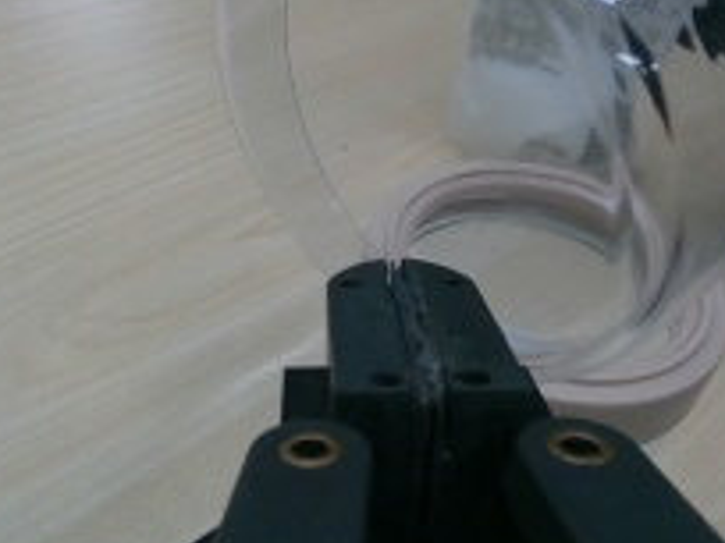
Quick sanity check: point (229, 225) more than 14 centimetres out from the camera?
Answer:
Yes
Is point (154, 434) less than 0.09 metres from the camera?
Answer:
No
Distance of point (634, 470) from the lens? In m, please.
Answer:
0.070 metres
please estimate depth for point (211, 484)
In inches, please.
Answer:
8.8 inches
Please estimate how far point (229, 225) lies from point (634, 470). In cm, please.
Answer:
25.5 centimetres
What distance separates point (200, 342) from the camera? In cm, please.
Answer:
26.1 centimetres
